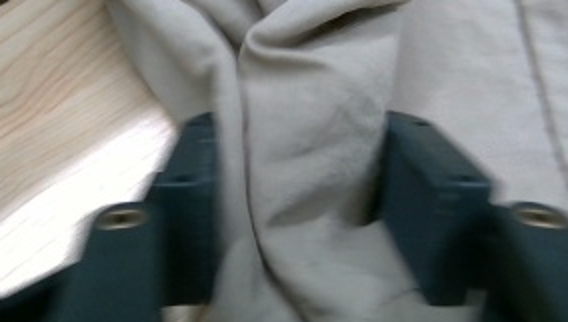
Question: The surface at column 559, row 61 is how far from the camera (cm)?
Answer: Approximately 11.7 cm

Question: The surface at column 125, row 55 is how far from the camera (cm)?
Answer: Approximately 12.5 cm

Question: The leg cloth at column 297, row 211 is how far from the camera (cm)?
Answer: Approximately 9.4 cm

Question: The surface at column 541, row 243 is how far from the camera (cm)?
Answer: Approximately 6.7 cm

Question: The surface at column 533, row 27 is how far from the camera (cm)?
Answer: Approximately 12.4 cm

